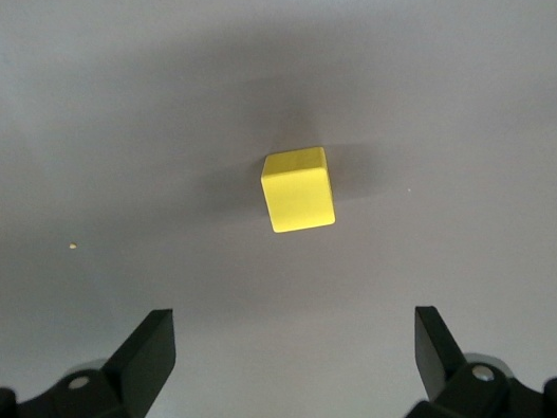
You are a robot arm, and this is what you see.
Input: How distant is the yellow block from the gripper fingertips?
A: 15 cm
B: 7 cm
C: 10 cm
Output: A
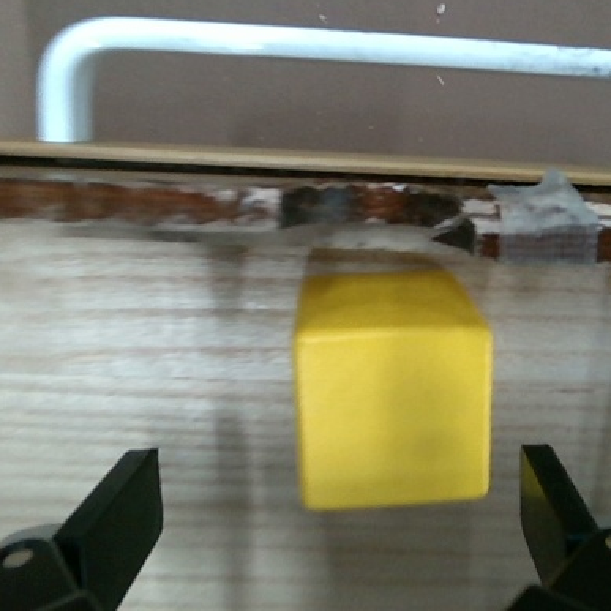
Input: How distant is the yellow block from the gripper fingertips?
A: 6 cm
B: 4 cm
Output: B
